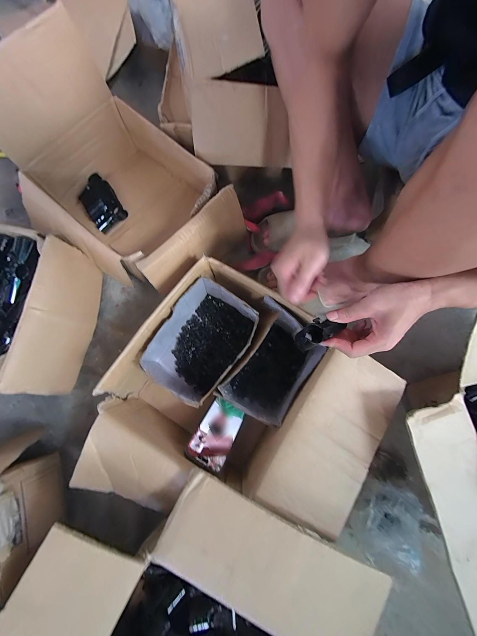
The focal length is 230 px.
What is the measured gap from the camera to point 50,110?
49.4cm

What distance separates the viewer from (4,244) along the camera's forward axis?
507mm

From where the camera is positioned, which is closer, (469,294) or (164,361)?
(469,294)

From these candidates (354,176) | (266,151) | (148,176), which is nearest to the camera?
(354,176)

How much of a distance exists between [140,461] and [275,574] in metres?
0.240

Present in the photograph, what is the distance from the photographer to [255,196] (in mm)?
747

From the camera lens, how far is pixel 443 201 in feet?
0.649

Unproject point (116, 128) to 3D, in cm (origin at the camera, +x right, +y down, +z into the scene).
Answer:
(-30.6, -47.7, 59.0)

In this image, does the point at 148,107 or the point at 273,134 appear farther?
the point at 148,107

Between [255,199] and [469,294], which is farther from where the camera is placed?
[255,199]

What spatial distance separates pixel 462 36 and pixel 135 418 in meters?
0.700

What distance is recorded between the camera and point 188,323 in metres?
0.532

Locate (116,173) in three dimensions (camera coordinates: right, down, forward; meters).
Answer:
(-0.337, -0.399, 0.648)

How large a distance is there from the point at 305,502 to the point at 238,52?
30.14 inches

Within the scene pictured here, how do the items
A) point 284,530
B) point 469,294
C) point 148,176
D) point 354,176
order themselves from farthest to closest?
point 148,176 > point 354,176 > point 284,530 > point 469,294

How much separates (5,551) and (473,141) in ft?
2.223

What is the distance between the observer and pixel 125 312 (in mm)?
559

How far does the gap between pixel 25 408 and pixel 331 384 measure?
0.640m

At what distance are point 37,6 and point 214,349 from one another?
53.51 inches

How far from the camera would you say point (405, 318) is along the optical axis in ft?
0.990

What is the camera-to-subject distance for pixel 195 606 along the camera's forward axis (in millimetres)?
370

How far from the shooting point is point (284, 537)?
1.018 feet

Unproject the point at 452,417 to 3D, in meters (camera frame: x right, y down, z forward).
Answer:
(0.330, 0.154, 0.361)
